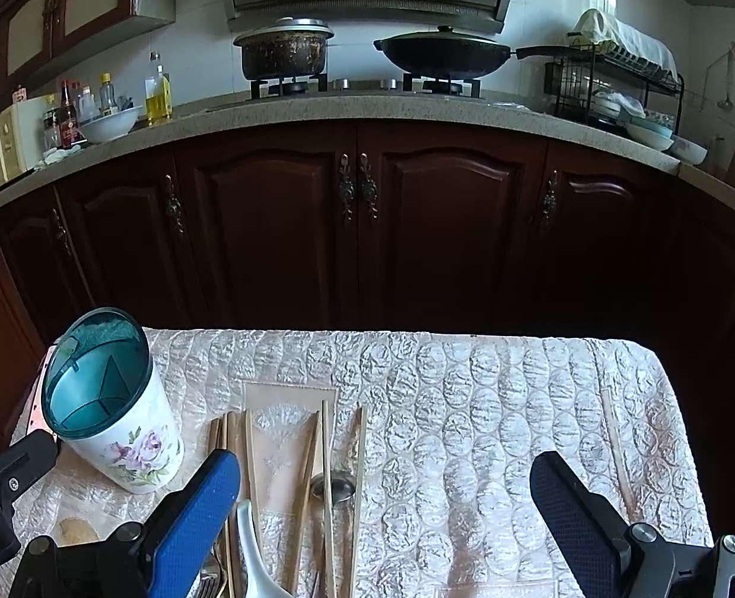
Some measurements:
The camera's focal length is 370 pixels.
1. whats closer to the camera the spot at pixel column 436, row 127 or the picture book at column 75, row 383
The camera can't see the picture book from here.
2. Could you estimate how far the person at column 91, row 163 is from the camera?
I'd need a view that shows the person, and this one doesn't.
